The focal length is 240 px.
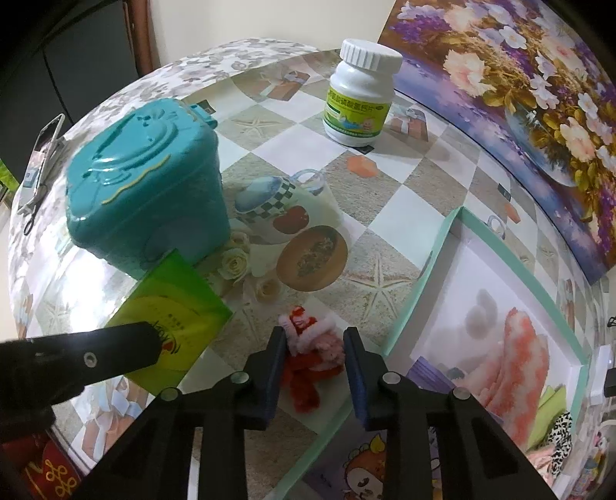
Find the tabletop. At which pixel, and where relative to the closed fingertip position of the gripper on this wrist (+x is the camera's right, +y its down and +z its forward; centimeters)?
(404, 181), offset (8.4, -11.9, 6.5)

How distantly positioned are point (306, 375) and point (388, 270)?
90 millimetres

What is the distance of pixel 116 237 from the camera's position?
0.230 feet

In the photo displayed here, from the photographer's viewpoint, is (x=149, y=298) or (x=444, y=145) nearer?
(x=149, y=298)

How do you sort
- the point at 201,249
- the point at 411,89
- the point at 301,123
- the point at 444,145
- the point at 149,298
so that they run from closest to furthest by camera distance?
the point at 149,298, the point at 201,249, the point at 301,123, the point at 444,145, the point at 411,89

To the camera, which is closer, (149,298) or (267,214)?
(149,298)

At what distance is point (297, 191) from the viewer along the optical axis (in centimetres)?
17.5

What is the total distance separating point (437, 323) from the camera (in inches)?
5.67

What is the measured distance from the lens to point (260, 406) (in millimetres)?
67

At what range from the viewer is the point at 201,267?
0.144 m

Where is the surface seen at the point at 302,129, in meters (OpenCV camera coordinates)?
(-0.009, -0.142, 0.206)

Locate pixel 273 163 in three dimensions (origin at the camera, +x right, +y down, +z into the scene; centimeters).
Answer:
(-3.3, -9.1, 18.4)

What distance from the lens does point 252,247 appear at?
15.3 cm

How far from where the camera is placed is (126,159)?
0.214 feet

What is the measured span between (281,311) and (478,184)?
258 millimetres

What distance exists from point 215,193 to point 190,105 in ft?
0.177

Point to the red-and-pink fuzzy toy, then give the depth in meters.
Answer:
[314,348], 0.113 meters

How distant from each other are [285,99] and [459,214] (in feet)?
0.751

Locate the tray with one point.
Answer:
(435, 269)

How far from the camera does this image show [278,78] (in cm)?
23.4
